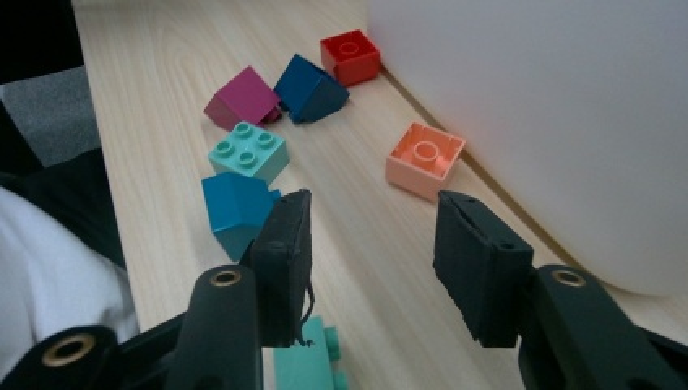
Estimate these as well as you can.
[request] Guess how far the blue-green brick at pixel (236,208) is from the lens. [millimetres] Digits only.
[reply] 158
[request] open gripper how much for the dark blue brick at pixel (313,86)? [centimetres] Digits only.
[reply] 4.0
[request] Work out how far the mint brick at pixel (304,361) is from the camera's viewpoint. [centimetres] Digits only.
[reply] 12.0
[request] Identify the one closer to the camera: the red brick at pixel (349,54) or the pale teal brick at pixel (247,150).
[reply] pale teal brick
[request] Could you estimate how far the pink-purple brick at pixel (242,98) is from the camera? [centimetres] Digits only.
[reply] 21.3
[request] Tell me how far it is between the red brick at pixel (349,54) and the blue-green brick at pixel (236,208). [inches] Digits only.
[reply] 5.5
